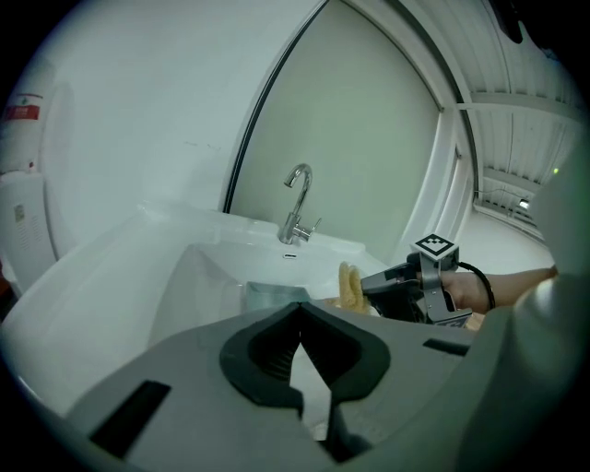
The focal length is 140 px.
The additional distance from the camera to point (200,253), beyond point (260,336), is 0.280 m.
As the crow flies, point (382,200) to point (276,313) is 1.099 m.
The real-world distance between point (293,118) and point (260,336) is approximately 0.741 m.
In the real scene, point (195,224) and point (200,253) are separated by 0.112 m, point to point.
